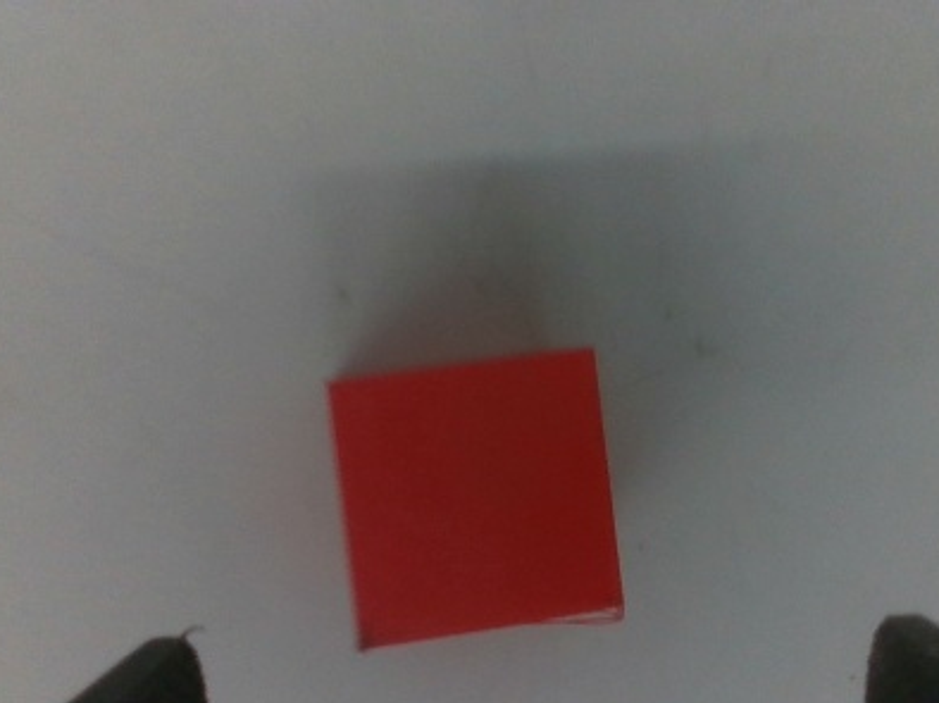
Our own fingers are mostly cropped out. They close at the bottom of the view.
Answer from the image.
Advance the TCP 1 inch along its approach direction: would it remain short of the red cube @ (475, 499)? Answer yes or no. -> yes
